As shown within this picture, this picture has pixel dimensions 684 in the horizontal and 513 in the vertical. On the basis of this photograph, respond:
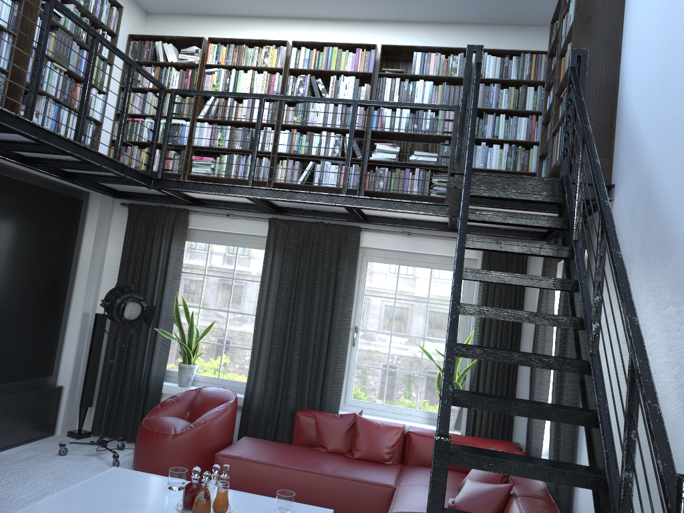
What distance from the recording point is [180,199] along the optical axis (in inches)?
230

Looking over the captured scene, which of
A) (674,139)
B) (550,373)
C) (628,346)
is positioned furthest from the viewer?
(550,373)

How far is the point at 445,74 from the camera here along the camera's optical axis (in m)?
5.59

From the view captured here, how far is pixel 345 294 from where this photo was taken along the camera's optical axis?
5637 millimetres

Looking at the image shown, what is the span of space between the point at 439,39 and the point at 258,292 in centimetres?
314

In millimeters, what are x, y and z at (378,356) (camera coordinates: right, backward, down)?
(354, -5763, 1203)

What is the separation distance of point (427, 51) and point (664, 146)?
343 centimetres

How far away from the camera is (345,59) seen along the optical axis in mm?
5800

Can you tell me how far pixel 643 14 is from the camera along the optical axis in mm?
3216

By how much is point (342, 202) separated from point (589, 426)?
305 cm

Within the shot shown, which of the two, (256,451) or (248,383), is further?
(248,383)

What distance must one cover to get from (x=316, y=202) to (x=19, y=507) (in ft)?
9.98

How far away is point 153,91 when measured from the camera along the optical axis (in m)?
6.21

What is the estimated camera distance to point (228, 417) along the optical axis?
512cm

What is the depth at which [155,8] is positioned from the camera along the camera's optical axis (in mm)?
6425

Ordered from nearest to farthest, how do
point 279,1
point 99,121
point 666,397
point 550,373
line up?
point 666,397 < point 550,373 < point 99,121 < point 279,1

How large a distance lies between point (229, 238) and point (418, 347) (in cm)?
224

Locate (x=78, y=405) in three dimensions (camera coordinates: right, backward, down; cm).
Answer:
(-270, -607, 177)

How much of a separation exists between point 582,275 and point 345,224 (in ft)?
10.8

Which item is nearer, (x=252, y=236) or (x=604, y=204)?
(x=604, y=204)

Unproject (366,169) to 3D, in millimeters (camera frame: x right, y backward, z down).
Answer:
(230, -5585, -592)

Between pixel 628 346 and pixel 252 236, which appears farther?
pixel 252 236

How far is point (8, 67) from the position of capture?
434cm
